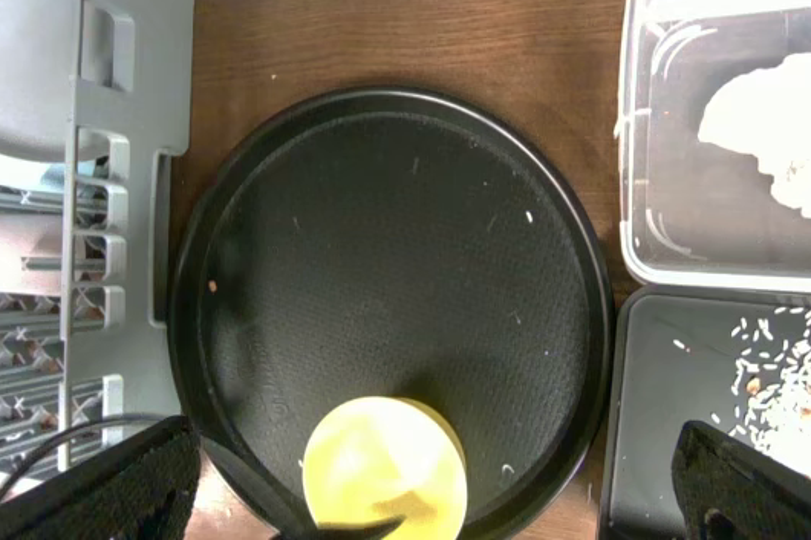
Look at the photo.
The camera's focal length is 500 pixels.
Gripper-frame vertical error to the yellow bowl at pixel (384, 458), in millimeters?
down: 223
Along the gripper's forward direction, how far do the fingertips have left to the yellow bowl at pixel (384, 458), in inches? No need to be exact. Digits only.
8
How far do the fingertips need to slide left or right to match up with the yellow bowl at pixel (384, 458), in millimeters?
left: 39
